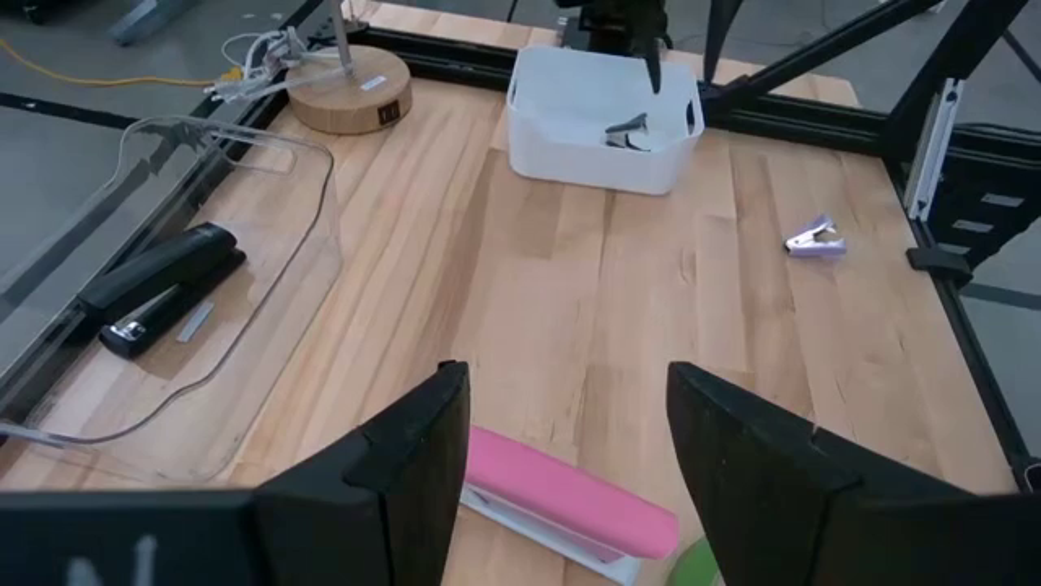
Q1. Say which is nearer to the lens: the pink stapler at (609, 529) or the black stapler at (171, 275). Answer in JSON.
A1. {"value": "pink stapler"}

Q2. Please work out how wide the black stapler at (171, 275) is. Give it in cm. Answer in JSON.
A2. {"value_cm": 5.6}

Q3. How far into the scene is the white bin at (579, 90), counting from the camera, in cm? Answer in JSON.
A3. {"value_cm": 60.8}

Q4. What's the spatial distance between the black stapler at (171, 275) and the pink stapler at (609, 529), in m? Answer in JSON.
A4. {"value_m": 0.370}

